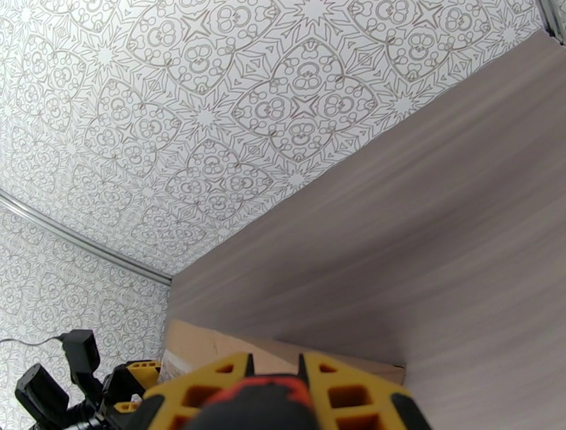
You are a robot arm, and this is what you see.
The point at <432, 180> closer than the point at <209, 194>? Yes
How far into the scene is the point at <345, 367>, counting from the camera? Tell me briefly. Somewhere near 76 mm.
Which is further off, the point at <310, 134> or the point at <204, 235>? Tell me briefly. Looks like the point at <204, 235>.
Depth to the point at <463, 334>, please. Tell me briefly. I'd say 225 mm.
